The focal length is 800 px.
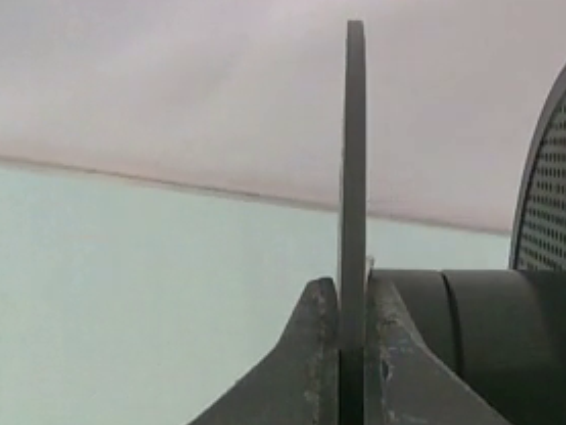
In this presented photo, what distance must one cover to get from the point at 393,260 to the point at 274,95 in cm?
24.4

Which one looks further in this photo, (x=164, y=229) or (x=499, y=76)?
(x=164, y=229)

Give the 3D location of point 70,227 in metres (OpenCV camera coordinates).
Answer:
(-0.147, 0.009, 0.569)

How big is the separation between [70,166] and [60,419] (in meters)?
0.181

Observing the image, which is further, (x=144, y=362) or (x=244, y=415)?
(x=144, y=362)

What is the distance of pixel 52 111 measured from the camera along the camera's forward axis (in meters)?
0.530

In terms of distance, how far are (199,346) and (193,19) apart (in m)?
0.239

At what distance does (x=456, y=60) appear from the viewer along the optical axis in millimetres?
536

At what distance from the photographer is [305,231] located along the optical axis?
68.2 centimetres

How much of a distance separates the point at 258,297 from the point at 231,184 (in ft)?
0.310

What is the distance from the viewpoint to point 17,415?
0.498 metres

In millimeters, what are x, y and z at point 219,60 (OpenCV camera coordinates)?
(-39, -97, 503)

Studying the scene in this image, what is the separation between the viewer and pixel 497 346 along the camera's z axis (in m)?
0.161

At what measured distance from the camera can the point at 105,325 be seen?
1.812 ft

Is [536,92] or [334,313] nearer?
[334,313]

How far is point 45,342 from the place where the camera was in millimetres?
526

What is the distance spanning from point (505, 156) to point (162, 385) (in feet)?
1.138

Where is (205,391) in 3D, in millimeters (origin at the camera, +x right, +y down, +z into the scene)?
(-54, 124, 570)

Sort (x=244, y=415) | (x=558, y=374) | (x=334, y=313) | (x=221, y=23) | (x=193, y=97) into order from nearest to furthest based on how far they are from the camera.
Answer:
(x=244, y=415) → (x=334, y=313) → (x=558, y=374) → (x=221, y=23) → (x=193, y=97)

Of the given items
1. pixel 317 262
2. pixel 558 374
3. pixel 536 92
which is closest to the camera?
pixel 558 374

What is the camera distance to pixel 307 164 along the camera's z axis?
0.638 m

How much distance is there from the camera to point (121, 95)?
52.3 centimetres

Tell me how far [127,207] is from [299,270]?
0.495ft
